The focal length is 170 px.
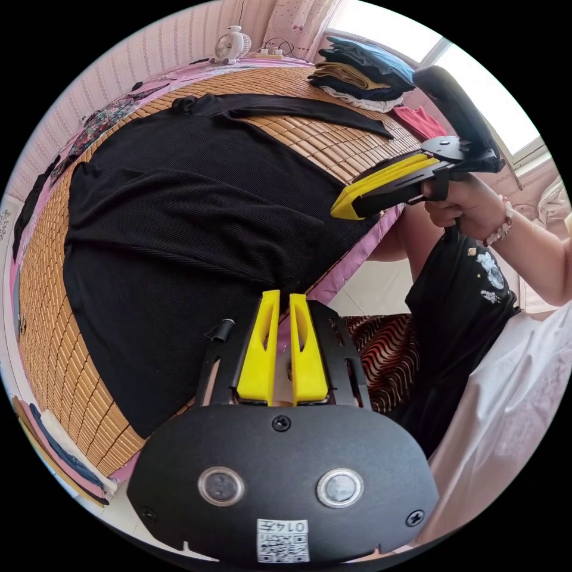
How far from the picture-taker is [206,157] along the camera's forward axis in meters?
0.205

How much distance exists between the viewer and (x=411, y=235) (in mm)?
315

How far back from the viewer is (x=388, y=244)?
42.1 cm

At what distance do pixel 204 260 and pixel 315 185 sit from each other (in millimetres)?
192

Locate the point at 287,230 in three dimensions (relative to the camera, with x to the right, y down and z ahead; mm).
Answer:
(-3, -77, 206)

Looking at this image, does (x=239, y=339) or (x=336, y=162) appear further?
(x=336, y=162)

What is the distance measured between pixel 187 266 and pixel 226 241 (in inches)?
2.21

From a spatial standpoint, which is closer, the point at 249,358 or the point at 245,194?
the point at 249,358

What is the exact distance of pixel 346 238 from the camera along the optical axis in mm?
216

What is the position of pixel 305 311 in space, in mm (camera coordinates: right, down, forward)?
(10, 13, 104)

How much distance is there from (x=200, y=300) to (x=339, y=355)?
0.165 metres

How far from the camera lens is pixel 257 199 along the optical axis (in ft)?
0.674

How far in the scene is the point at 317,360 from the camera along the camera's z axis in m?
0.074

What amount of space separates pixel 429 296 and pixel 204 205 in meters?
0.395

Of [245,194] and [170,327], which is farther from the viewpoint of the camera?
[245,194]

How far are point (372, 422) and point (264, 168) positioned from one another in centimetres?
29.8

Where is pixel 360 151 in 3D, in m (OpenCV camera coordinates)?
(0.155, -0.306, 0.272)

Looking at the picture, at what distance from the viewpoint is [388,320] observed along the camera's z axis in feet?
1.272

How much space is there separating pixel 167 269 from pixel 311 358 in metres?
0.200

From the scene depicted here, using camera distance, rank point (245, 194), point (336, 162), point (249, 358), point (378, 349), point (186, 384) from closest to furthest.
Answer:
point (249, 358)
point (186, 384)
point (245, 194)
point (336, 162)
point (378, 349)

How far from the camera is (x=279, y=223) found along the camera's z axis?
205 millimetres

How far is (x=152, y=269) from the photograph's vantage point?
172 millimetres

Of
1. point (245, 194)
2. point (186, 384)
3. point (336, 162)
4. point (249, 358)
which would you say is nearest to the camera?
point (249, 358)
